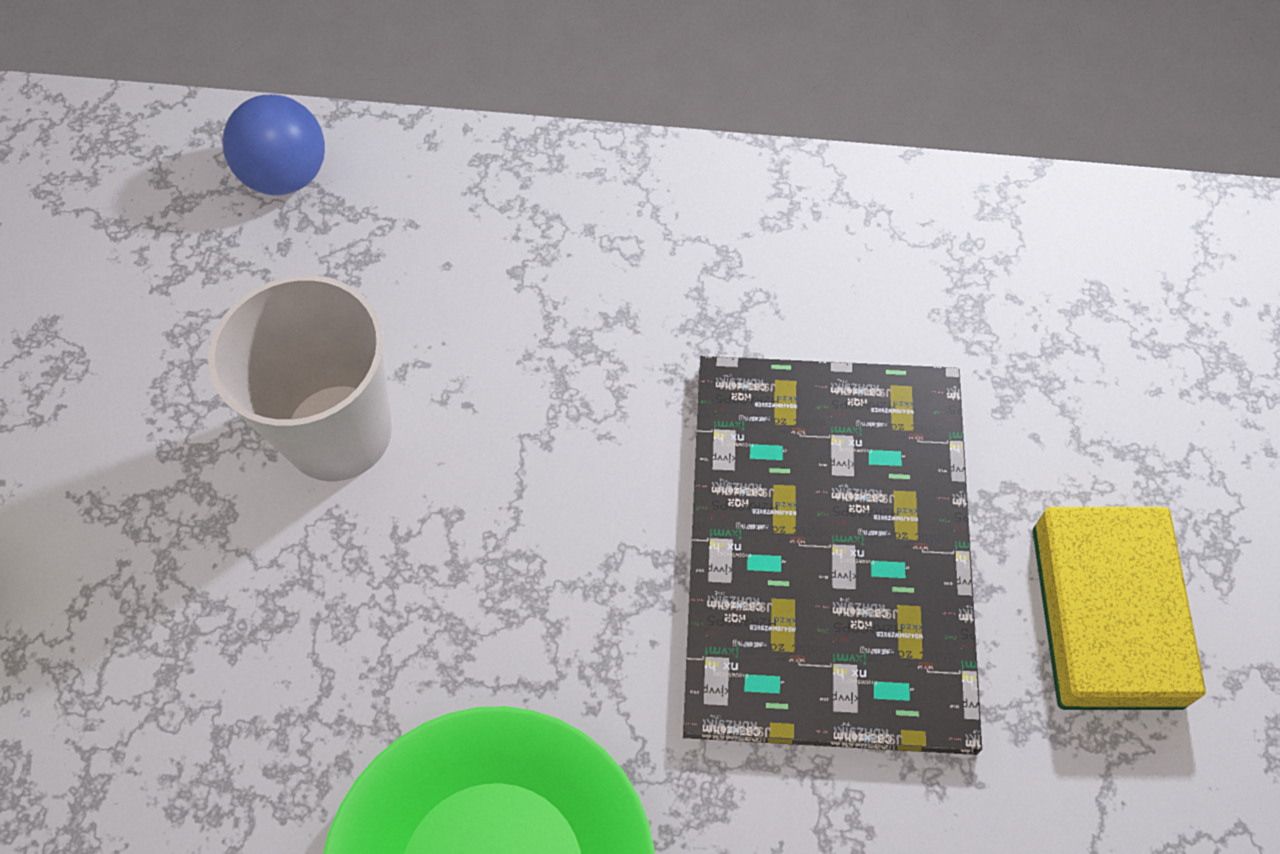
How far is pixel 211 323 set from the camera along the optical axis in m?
0.716

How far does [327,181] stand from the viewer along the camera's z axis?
2.491 feet

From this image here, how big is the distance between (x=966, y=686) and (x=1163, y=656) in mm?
91

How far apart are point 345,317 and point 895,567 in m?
0.300

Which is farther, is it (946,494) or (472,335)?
(472,335)

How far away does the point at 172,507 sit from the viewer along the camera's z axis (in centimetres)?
66.6

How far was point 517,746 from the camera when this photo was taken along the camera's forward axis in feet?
1.955

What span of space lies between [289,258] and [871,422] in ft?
1.120

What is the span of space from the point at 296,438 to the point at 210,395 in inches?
4.64

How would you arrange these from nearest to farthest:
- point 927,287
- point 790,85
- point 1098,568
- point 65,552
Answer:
point 1098,568 < point 65,552 < point 927,287 < point 790,85

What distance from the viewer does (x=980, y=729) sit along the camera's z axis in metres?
0.598

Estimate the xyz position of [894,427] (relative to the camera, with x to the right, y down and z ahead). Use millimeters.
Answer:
(132, 0, 668)

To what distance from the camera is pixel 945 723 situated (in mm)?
598

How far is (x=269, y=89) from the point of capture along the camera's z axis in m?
1.831

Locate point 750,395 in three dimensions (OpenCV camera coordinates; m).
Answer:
(0.058, -0.017, 0.677)

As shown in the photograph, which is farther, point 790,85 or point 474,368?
point 790,85

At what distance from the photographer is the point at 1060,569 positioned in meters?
0.616
